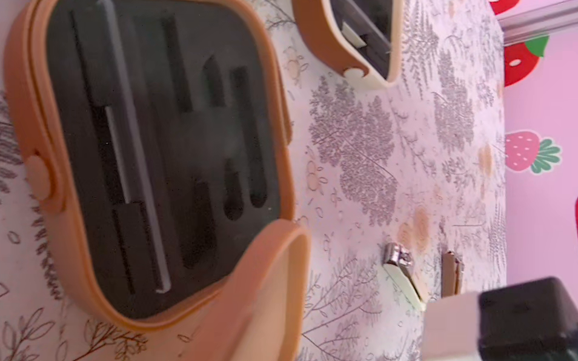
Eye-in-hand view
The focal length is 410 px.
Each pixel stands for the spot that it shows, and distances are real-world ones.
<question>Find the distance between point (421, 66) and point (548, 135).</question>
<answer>42.1 cm</answer>
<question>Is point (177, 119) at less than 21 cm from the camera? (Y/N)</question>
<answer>Y</answer>
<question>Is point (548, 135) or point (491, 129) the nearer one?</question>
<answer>Point (491, 129)</answer>
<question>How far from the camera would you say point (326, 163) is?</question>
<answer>23.6 cm</answer>
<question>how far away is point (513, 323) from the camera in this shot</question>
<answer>13.9 cm</answer>
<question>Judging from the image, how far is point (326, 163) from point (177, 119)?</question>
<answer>11.3 cm</answer>
